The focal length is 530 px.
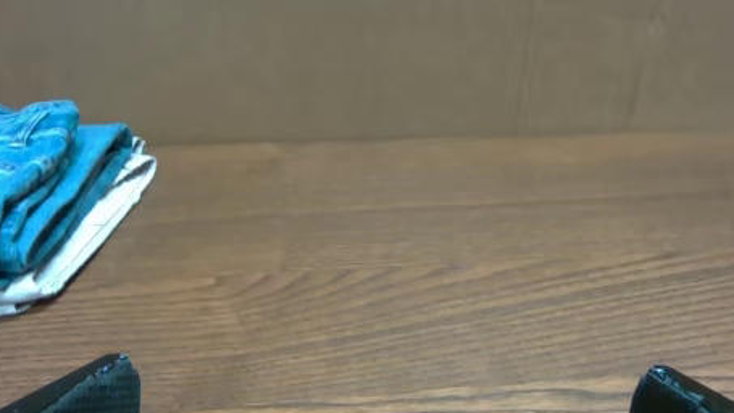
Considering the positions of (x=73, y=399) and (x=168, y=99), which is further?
(x=168, y=99)

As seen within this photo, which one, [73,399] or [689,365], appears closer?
[73,399]

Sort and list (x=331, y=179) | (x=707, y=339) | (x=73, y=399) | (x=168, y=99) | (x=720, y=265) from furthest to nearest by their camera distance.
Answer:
(x=168, y=99) → (x=331, y=179) → (x=720, y=265) → (x=707, y=339) → (x=73, y=399)

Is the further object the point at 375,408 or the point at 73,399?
the point at 375,408

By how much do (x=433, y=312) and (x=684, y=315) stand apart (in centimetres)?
17.6

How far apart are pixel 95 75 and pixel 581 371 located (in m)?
0.552

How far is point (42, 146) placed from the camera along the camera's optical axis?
1.386 ft

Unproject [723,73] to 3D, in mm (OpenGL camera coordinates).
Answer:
(431, 161, -608)

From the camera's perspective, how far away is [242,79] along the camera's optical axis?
58.3 centimetres

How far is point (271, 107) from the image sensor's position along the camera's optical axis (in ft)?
1.972

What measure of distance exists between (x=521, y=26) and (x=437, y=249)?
294mm

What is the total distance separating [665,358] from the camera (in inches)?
12.67

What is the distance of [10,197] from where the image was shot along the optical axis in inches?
14.25

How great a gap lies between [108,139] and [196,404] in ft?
0.905

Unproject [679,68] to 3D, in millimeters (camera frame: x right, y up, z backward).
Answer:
(373, 164, -602)

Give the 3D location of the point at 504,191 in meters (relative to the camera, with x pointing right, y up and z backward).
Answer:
(0.135, 0.015, -0.511)

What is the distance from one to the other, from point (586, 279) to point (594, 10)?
333mm

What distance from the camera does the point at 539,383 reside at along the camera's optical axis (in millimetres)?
309

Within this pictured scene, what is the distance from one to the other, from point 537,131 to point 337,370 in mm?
431

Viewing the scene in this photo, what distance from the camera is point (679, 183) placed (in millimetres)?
519

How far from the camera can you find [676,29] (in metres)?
0.579

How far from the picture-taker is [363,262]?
16.37 inches

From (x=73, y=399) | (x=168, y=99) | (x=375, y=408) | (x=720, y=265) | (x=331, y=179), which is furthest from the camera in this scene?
(x=168, y=99)
